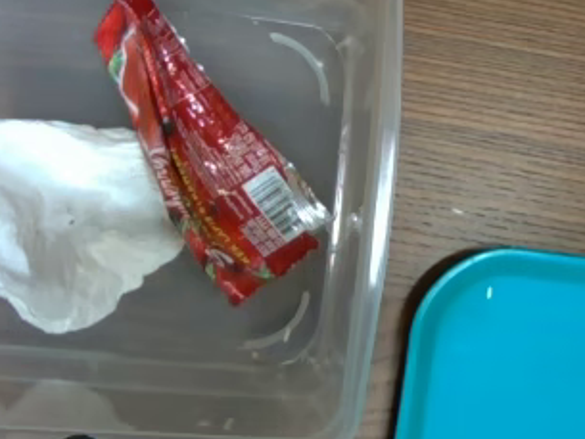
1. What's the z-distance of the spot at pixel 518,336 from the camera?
~0.296 m
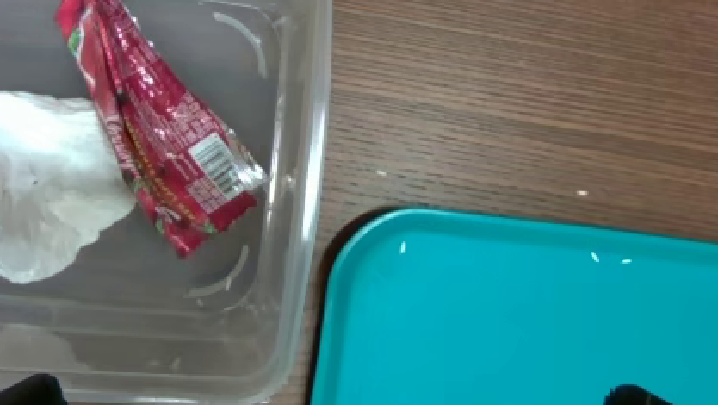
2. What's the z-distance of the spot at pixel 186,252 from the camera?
~0.271 m
